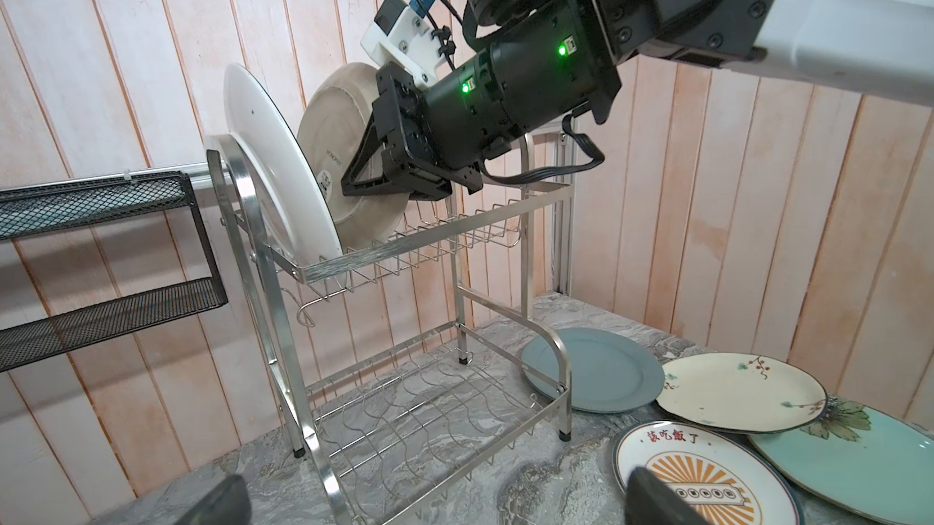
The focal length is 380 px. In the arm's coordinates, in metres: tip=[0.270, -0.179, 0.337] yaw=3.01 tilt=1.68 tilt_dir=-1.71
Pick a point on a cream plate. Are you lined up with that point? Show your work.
Cream plate: pixel (295, 207)
Spot straight below the gripper: below the image
Gap right in the image ≈ -0.101 m
Gap up in the image ≈ 0.216 m
Image right, in the arm's axes = (cos(yaw), sin(yaw)) = (cos(3.01), sin(3.01)) = (-0.991, 0.131)
Image up, in the arm's axes = (-sin(yaw), cos(yaw)) = (-0.131, -0.991)
Move = gap right × image right + gap up × image up = -0.101 × (-0.991, 0.131) + 0.216 × (-0.131, -0.991) = (0.072, -0.227) m
New position = tip + move = (0.270, -0.179) + (0.072, -0.227) = (0.342, -0.406) m
Length of the move = √(0.072² + (-0.227)²) = 0.238 m
Lined up (within 0.02 m)? 0.238 ≥ 0.02, so no
